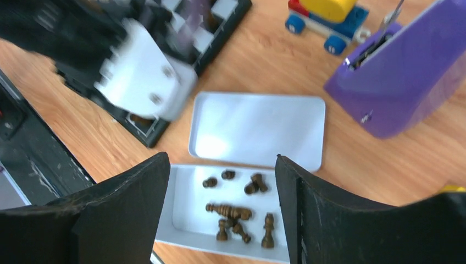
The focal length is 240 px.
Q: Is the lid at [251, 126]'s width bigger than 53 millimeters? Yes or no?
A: yes
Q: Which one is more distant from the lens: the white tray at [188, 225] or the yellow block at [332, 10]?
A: white tray
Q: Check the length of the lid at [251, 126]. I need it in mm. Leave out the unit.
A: 192
